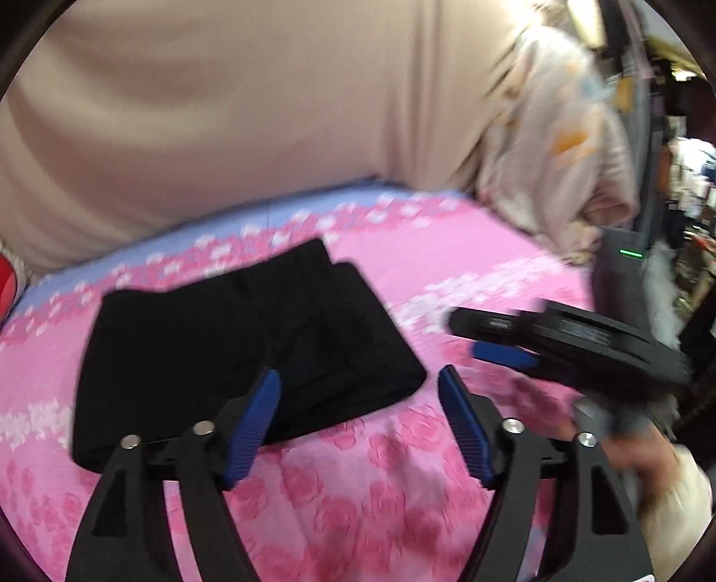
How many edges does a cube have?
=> Twelve edges
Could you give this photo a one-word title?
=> Laundry
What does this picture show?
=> A folded black garment lies on a pink floral sheet, with gripper fingers in front of it and another blurry gripper-like device held by a hand on the right.
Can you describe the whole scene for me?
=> A folded black garment rests on a pink sheet with rose and white flower patterns and a blue edge, with beige fabric behind it. Dark gripper fingers with blue pads reach in from the bottom, and a hand on the right holds a blurry black device. A pale patterned cloth hangs at the back right, beside a cluttered background.
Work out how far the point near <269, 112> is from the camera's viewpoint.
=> Somewhere near 36.2 cm.
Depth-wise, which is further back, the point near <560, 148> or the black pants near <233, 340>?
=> Probably the point near <560, 148>.
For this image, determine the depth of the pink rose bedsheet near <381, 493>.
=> That's 15.1 cm.
